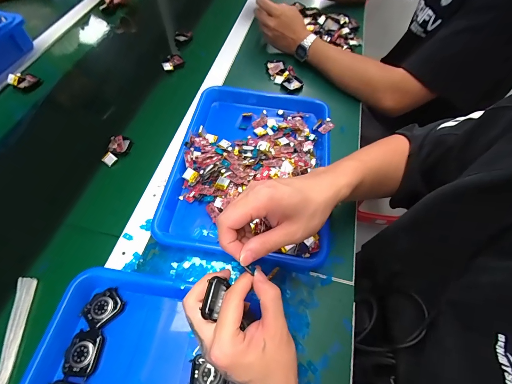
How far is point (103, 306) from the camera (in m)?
0.317
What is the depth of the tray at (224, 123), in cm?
43.8
